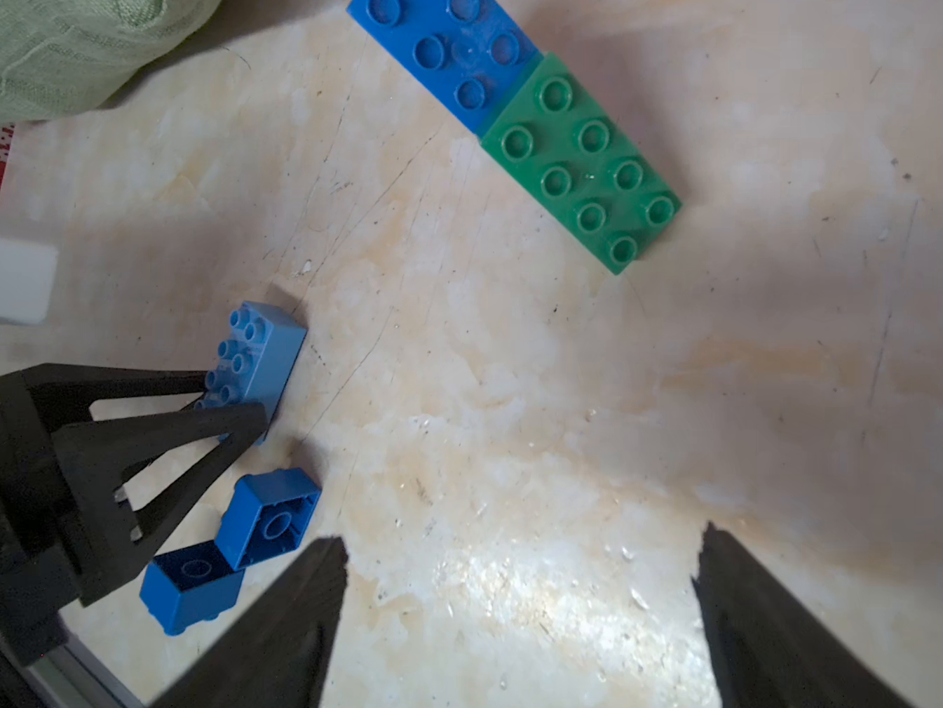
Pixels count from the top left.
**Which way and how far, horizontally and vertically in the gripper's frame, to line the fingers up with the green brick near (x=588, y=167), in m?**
right 0.022 m; up 0.057 m

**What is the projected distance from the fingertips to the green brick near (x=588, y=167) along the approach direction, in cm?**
8.9 cm

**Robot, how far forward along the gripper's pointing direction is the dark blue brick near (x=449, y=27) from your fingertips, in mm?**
100 mm

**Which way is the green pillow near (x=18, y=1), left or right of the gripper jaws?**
left

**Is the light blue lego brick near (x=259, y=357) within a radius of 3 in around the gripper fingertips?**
nope

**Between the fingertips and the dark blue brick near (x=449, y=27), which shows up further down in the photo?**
the fingertips

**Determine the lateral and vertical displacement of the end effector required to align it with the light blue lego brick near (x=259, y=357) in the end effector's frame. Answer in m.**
left 0.130 m; down 0.040 m

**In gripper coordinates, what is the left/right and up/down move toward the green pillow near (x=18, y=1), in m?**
left 0.245 m; up 0.109 m

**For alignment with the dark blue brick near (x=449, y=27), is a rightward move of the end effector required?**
nope

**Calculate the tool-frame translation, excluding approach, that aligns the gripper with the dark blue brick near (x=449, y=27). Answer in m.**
left 0.022 m; up 0.094 m

